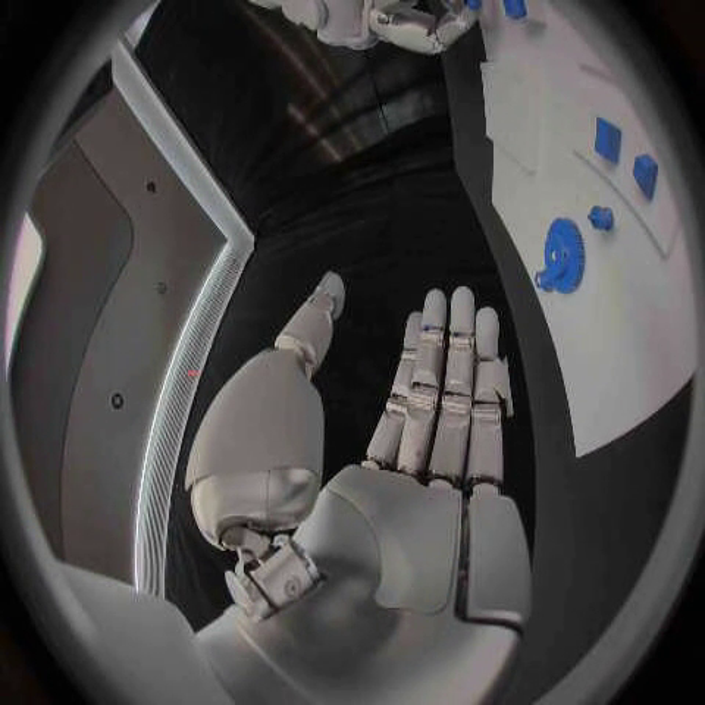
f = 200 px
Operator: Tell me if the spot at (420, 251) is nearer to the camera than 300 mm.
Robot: Nope.
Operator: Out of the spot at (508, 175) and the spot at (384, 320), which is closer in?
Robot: spot at (508, 175)
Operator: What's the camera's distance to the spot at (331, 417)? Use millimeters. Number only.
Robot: 676
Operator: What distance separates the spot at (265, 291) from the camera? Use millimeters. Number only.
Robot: 1178
